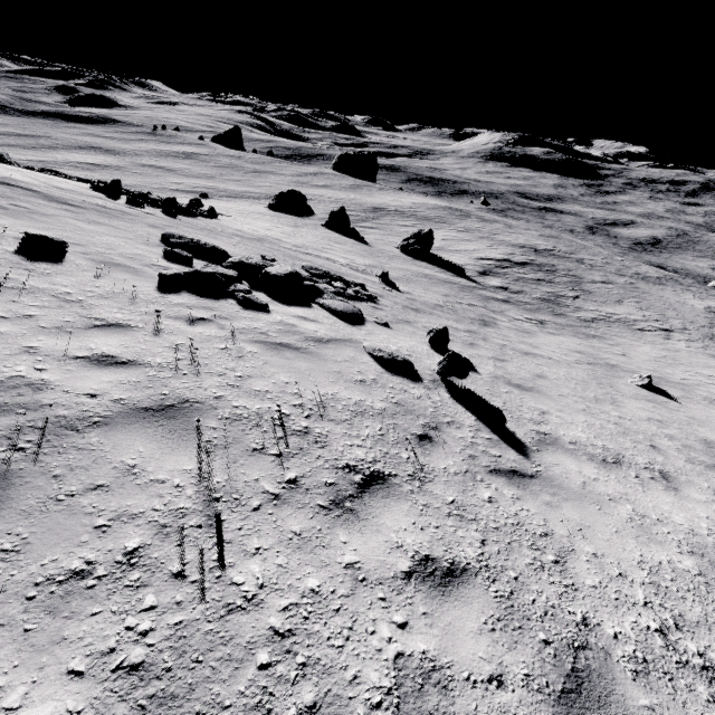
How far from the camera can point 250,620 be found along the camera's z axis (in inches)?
87.9

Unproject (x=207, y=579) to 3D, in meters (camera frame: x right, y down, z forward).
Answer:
(-0.99, 1.47, 2.36)

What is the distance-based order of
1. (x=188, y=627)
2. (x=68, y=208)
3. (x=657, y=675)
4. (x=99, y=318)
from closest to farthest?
1. (x=188, y=627)
2. (x=657, y=675)
3. (x=99, y=318)
4. (x=68, y=208)

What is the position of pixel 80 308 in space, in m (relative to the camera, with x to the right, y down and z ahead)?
(-3.99, -0.70, 5.16)

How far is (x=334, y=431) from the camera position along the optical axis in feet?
14.3

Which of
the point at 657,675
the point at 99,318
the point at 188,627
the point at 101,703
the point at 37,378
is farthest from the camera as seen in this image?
the point at 99,318

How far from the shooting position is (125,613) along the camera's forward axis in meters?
2.05

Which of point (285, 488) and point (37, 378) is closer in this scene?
point (285, 488)

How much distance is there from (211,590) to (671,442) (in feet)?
32.9

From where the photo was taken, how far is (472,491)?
425 cm

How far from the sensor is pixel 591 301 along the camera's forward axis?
1018 inches

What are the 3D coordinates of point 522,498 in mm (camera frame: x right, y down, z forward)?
(2056, 1763, 4461)

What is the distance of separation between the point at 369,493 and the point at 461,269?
85.9 feet

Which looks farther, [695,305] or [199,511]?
[695,305]

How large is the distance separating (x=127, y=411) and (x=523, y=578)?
4051 mm

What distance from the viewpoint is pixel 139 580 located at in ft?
7.29

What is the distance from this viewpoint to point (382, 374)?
643 cm

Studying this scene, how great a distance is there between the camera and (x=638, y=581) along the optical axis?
12.1ft

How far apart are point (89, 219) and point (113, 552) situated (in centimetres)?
1105

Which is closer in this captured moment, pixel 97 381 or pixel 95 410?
pixel 95 410

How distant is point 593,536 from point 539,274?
3050 cm

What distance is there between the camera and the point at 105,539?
2373mm

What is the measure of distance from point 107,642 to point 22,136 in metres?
102
